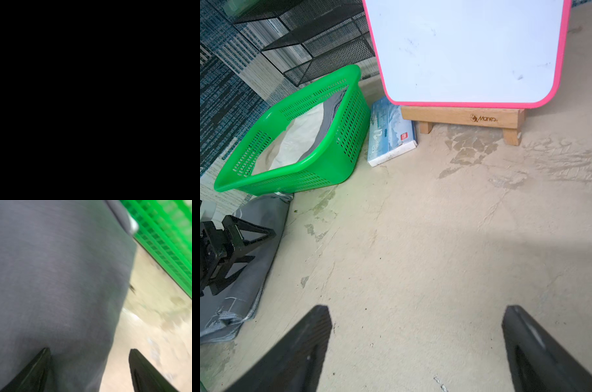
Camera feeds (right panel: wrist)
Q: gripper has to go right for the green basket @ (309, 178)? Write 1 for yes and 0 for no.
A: 0
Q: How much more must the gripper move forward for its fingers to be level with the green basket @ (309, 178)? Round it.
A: 32 cm.
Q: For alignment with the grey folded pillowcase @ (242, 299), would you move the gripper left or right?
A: Left.
